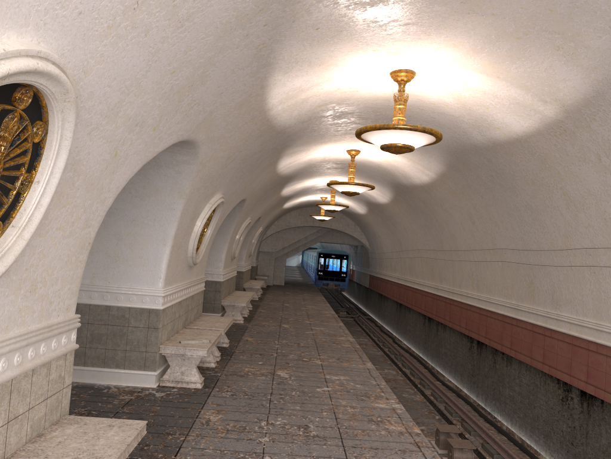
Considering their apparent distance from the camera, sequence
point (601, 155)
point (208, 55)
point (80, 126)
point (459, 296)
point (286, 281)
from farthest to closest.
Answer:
point (286, 281) → point (459, 296) → point (601, 155) → point (208, 55) → point (80, 126)

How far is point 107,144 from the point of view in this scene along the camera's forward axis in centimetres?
355

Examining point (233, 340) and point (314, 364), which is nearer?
point (314, 364)

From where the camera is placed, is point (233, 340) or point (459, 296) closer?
point (233, 340)

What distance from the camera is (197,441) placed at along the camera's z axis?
4.93m

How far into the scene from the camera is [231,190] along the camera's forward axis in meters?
9.08

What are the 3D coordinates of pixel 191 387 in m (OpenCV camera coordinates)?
(-1.45, 2.01, 6.73)

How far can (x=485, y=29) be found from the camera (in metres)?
4.83

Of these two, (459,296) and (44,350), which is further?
(459,296)

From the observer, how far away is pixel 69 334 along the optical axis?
386 centimetres

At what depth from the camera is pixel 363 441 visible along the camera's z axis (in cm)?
528

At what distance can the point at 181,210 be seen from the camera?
6.54m

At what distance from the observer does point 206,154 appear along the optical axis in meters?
6.02

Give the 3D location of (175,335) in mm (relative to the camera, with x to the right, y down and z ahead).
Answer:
(-1856, 1507, 7532)

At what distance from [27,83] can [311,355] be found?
7.85 metres

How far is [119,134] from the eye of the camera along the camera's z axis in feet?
11.9

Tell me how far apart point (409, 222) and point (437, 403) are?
6.04 meters

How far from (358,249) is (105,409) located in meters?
26.0

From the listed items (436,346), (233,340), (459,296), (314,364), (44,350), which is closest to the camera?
(44,350)

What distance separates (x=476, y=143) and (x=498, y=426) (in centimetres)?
502

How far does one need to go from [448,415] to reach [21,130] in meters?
9.27

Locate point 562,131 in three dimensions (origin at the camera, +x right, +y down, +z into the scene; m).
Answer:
(2.90, -1.10, 5.95)

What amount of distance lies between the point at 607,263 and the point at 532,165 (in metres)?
1.56
